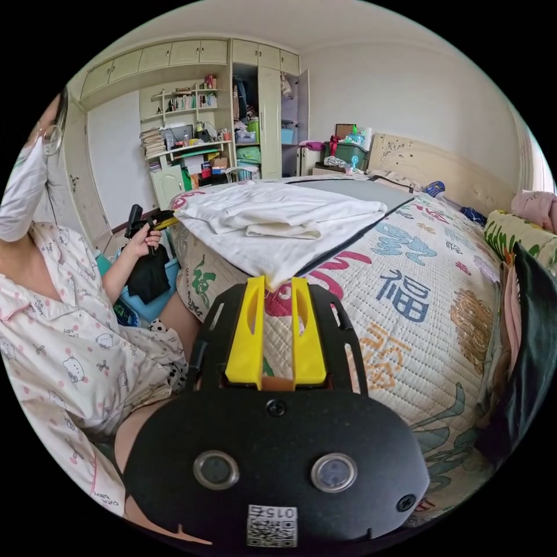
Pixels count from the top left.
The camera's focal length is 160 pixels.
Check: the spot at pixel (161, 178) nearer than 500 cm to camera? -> yes
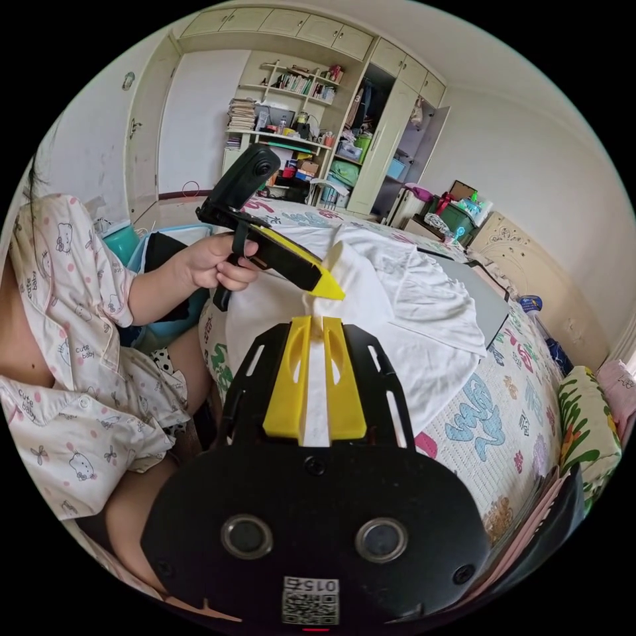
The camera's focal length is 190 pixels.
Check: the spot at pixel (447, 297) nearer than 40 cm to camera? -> no
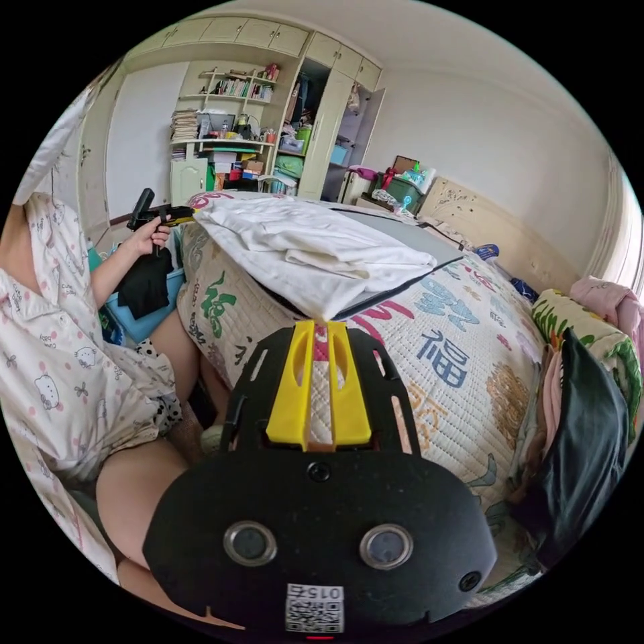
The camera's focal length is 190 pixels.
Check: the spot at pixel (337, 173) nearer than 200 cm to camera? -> no
